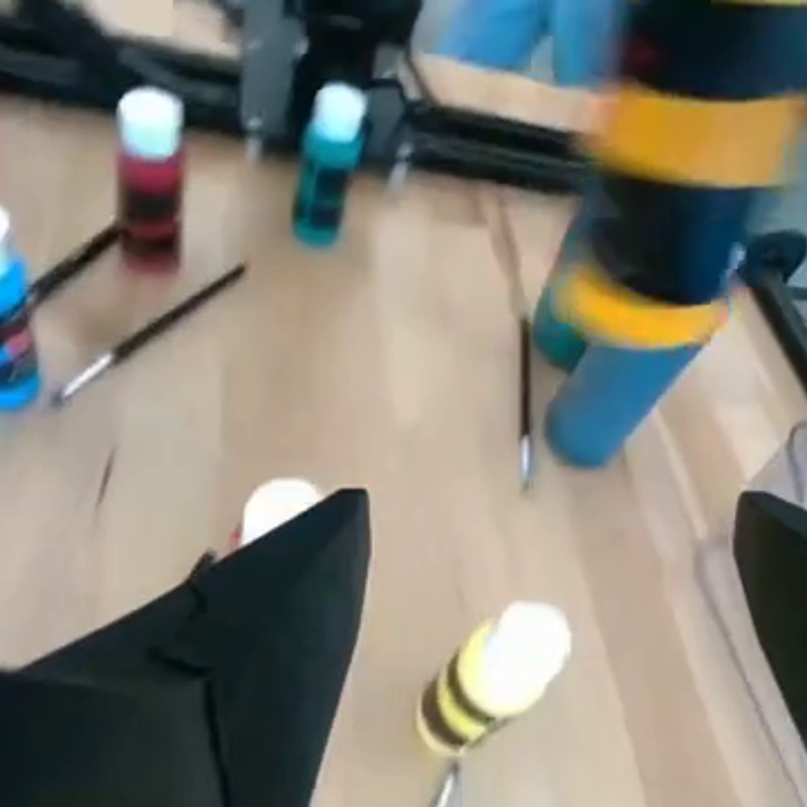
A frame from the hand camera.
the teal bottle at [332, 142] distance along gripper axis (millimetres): 356
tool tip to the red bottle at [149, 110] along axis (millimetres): 288
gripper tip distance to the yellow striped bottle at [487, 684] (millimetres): 174
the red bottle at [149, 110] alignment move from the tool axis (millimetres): 180 to the left / 62 up
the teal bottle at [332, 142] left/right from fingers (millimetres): 105 to the left
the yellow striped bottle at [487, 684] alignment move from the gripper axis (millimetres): 13 to the left / 133 down
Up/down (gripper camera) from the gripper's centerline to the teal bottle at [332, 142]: up
